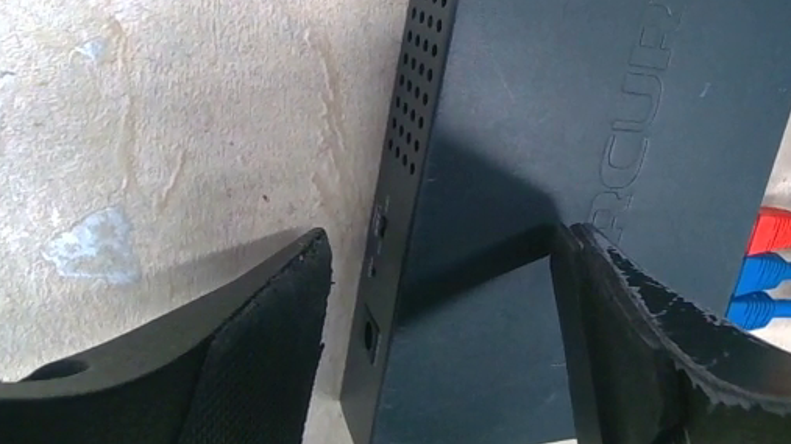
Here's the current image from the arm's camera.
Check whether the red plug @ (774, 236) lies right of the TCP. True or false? True.
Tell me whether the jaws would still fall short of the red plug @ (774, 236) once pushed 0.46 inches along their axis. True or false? True.
